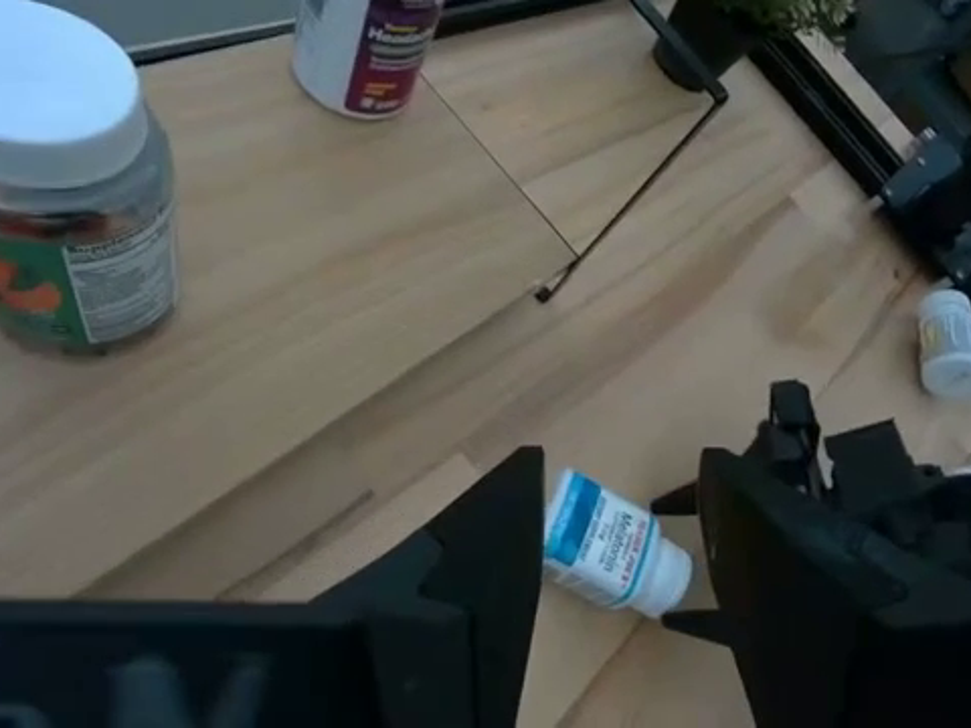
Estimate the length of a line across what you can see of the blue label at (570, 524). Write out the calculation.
True span ≈ 4.3 cm
Endpoints: (558, 560), (587, 480)
Span in pixels = √((587 - 558)² + (560 - 480)²) = 85 px
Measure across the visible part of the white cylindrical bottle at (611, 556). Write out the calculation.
True span ≈ 5.3 cm
Endpoints: (590, 599), (637, 505)
Span in pixels = √((637 - 590)² + (599 - 505)²) = 105 px
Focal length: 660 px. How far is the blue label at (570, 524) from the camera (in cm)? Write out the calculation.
Distance from the camera = focal length × true span / span in pixels = 660 × 4.3 / 85 = 33.4 cm
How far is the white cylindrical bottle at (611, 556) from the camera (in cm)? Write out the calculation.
Distance from the camera = focal length × true span / span in pixels = 660 × 5.3 / 105 = 33.3 cm
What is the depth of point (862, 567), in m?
0.067
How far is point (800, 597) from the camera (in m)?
0.072
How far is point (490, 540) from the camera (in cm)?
7.2
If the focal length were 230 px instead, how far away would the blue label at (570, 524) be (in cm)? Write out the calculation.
Distance from the camera = focal length × true span / span in pixels = 230 × 4.3 / 85 = 11.6 cm
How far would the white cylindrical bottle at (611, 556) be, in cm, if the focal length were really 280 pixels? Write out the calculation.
Distance from the camera = focal length × true span / span in pixels = 280 × 5.3 / 105 = 14.1 cm
